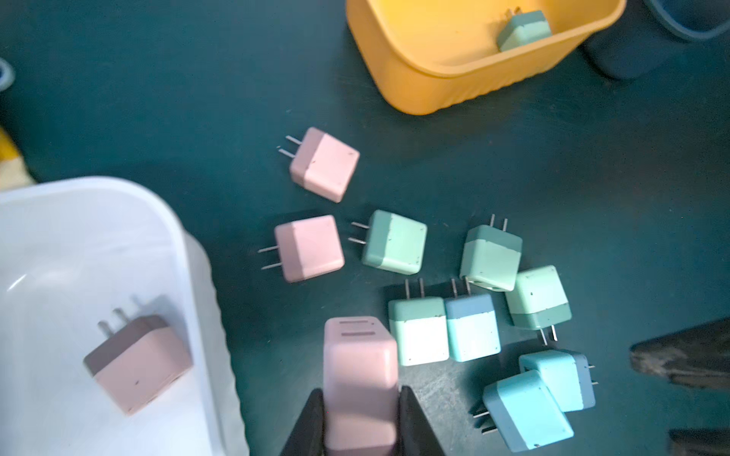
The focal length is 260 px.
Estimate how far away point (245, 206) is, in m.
0.210
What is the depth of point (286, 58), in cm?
23.5
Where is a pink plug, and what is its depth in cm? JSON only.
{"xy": [323, 165], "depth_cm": 19.8}
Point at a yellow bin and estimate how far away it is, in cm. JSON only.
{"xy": [427, 43], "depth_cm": 25.6}
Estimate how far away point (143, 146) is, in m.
0.206
